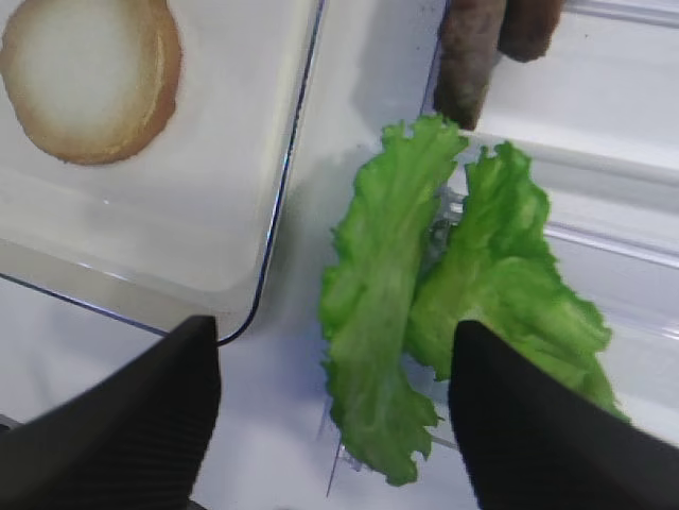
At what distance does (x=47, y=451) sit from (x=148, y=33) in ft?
0.708

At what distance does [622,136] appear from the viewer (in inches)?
8.07

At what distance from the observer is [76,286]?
27.9cm

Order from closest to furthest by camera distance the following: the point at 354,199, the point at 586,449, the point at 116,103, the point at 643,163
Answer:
the point at 586,449 → the point at 354,199 → the point at 643,163 → the point at 116,103

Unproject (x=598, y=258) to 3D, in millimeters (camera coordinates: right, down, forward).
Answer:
(103, 8, 210)

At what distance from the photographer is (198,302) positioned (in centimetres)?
26.2

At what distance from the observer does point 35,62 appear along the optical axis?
25.2 centimetres

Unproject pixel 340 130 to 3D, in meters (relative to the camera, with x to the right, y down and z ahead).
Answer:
(-0.001, -0.050, 0.237)

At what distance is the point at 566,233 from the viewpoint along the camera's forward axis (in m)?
0.213

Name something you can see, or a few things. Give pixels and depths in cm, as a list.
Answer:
- lettuce (446, 287): 17.6 cm

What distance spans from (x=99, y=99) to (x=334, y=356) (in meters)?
0.190

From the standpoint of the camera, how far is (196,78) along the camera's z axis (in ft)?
0.823

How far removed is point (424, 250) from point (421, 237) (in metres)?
0.020

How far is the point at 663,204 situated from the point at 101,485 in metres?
0.212

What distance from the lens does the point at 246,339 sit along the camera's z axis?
0.258 meters

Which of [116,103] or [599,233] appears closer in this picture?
[599,233]

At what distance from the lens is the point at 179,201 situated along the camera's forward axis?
0.851ft

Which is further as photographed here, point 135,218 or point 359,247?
point 135,218
